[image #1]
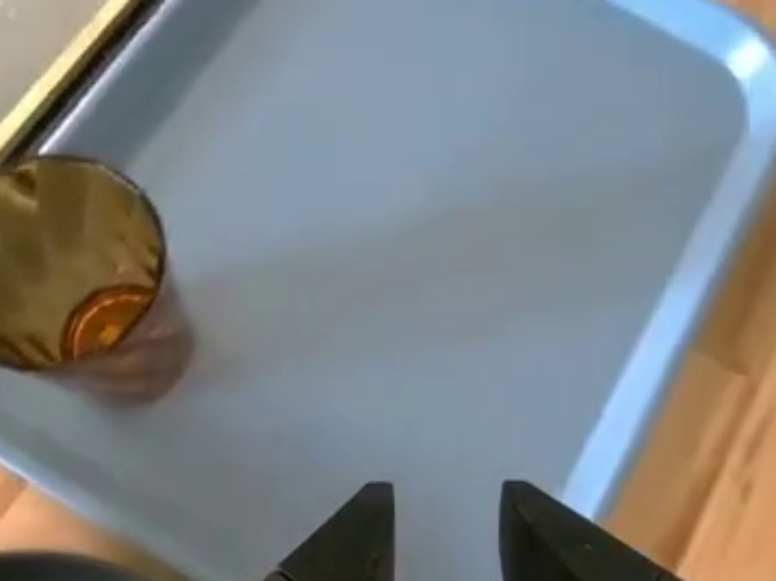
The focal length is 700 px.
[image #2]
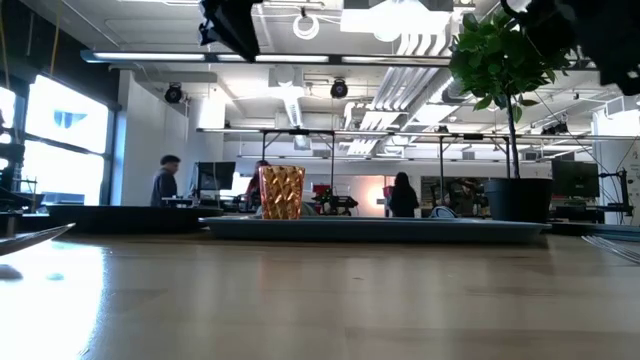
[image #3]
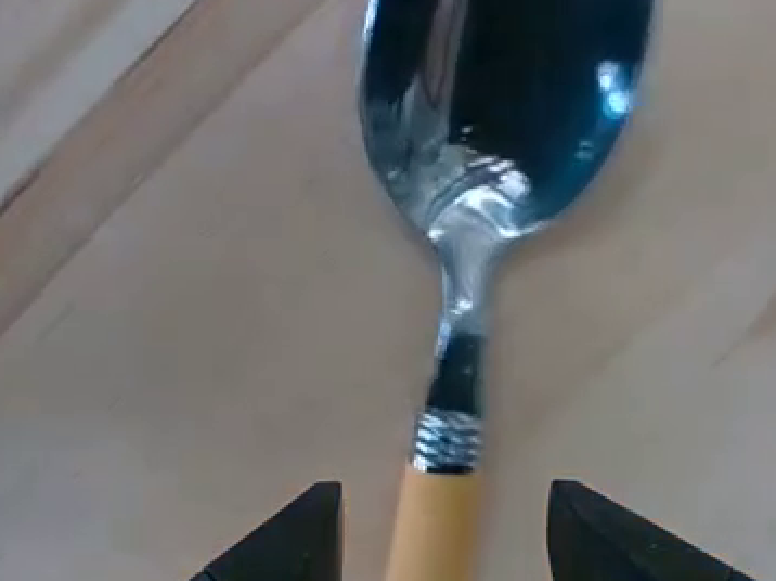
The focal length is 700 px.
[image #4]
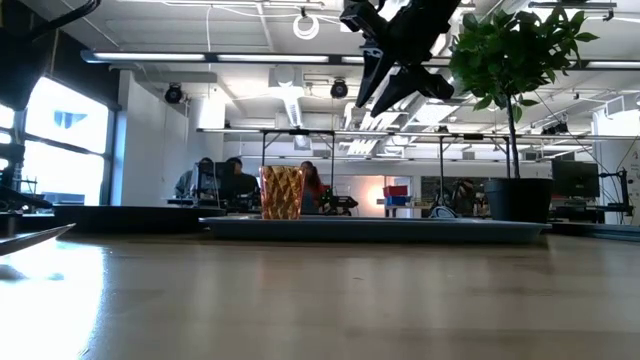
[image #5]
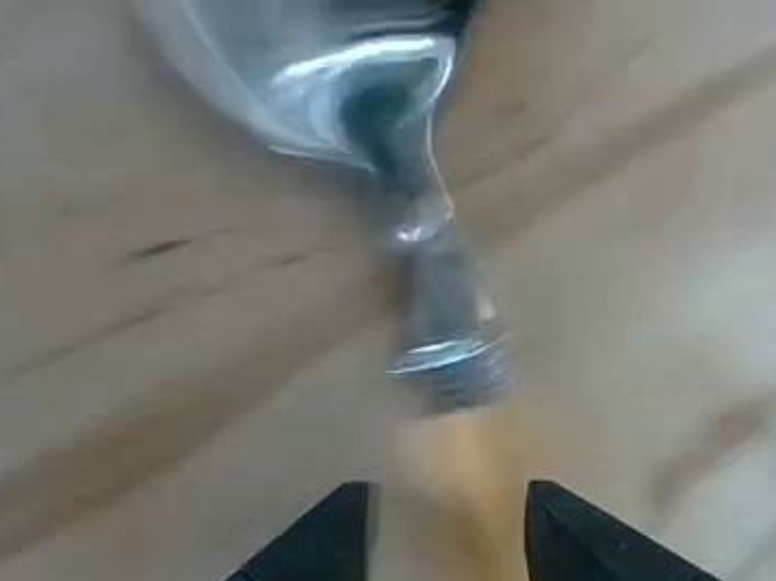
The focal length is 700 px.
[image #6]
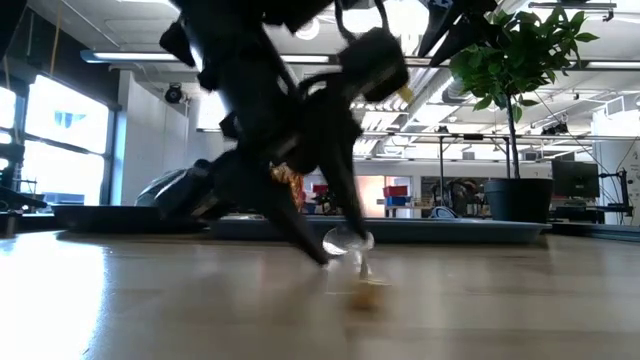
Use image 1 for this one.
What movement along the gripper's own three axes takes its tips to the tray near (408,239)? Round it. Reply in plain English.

Your fingertips get to the tray near (408,239) if you move the hand 0 cm to the left, 0 cm up and 31 cm forward.

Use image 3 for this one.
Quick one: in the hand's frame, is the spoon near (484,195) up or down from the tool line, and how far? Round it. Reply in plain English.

In the tool frame, the spoon near (484,195)'s up/down displacement from the approach line is 5 cm up.

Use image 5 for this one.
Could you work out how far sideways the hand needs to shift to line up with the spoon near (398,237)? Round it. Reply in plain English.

The left/right displacement of the spoon near (398,237) relative to the tool tip is 1 cm to the left.

